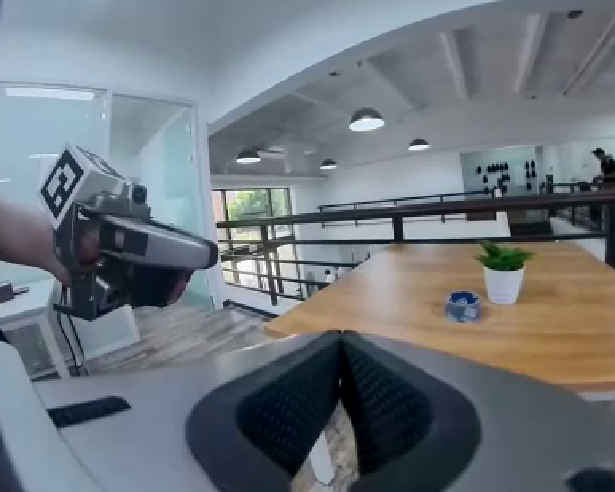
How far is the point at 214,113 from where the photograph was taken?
249.5cm

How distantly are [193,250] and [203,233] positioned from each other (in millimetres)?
2711

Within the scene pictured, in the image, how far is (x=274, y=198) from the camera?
272.26 inches

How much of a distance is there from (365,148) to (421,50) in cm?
323.3

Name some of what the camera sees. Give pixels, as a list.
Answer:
- tape (466, 304)
- table (575, 331)

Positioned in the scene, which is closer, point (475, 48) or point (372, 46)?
point (372, 46)

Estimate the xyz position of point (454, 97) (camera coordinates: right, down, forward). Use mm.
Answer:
(3388, -3440, 4360)

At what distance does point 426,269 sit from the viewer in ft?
2.848

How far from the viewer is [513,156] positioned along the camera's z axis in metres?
4.582

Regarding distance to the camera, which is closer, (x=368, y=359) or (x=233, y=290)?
(x=368, y=359)

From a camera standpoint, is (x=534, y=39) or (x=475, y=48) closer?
(x=534, y=39)

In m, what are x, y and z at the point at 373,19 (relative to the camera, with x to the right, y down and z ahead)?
(0.405, -1.531, 1.188)

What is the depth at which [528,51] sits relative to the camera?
7.422ft

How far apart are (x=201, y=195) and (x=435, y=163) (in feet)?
17.791

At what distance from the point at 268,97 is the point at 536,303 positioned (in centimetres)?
243.7

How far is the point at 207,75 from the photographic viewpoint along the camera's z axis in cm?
243.1

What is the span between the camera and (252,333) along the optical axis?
2.190 m

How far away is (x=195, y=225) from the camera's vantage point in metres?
2.739
